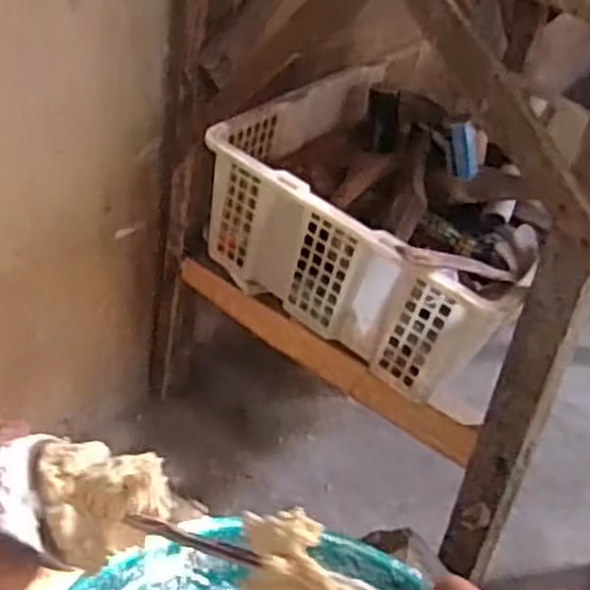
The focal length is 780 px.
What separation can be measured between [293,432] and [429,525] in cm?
27.5

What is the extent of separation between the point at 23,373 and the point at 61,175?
26.6cm

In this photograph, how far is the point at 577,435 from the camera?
53.18 inches

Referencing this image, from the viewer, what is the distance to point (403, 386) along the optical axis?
2.812ft

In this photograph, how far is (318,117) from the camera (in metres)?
1.007

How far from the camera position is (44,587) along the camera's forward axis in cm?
87.8

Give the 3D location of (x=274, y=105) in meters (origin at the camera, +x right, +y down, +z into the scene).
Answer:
(-0.028, -0.220, 0.925)

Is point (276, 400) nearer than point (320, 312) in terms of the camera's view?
No

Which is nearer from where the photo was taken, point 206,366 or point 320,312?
point 320,312

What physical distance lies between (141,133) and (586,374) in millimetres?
974

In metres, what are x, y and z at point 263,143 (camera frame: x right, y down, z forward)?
(-0.041, -0.180, 0.940)

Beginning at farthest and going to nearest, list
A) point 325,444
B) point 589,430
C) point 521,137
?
point 589,430, point 325,444, point 521,137

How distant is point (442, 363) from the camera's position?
814 mm

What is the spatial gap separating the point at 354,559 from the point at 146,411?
46.8cm

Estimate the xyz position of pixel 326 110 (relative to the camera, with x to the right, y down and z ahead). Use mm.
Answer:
(34, -233, 1013)

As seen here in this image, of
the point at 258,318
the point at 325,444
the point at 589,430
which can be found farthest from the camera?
the point at 589,430

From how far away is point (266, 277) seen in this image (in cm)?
91.4

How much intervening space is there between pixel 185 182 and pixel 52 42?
254 mm

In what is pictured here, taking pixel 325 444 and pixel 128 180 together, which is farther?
pixel 325 444

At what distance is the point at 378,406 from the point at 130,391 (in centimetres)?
40.5

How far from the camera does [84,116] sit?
87.1 cm

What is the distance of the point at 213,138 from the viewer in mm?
841

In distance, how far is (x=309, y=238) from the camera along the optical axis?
834 millimetres
